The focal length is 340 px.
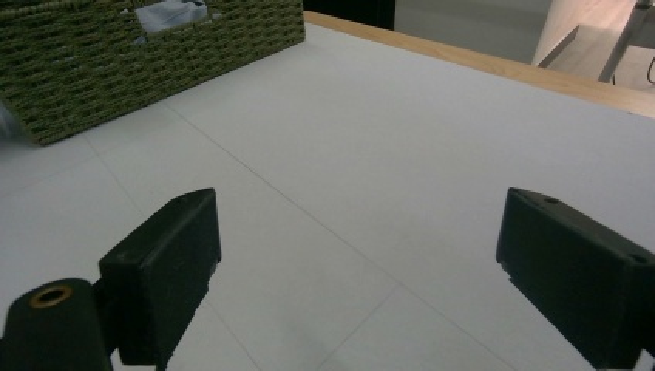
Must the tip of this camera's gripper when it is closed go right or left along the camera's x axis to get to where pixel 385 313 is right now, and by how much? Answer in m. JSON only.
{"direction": "right", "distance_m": 0.026}

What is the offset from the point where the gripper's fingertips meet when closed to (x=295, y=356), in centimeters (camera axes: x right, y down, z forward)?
(-2.6, 8.9, 7.4)

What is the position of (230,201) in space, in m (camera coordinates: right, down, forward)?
(-0.079, 0.014, 0.277)

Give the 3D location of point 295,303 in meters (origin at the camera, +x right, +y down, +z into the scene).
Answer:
(-0.019, 0.074, 0.209)

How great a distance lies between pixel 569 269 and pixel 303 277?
0.170m

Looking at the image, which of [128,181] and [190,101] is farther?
[190,101]

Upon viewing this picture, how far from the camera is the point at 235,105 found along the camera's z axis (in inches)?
15.34

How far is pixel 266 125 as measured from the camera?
356mm

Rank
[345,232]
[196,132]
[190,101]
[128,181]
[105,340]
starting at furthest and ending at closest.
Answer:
[190,101] > [196,132] > [128,181] > [345,232] > [105,340]

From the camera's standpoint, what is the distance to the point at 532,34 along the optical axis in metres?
1.444

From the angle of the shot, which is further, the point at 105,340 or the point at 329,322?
the point at 329,322

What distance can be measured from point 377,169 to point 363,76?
0.176 metres

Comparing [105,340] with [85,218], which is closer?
[105,340]

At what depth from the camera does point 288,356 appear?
0.187 meters

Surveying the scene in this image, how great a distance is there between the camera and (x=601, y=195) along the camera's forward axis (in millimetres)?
253

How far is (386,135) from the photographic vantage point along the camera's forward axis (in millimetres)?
329

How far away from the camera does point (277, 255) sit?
9.29 inches

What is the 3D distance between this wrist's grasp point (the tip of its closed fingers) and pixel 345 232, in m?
0.138

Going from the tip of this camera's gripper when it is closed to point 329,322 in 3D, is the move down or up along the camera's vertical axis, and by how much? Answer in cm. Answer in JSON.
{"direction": "down", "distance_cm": 7.5}

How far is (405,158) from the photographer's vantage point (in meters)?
0.302

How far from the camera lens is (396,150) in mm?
310

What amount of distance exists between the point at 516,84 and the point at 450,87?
0.074 metres

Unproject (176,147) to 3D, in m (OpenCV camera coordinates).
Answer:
(-0.151, -0.037, 0.337)

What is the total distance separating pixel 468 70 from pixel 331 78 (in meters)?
0.169

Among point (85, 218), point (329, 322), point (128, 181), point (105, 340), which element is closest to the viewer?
point (105, 340)

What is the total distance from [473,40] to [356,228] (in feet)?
5.545

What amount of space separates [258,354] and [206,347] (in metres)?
0.032
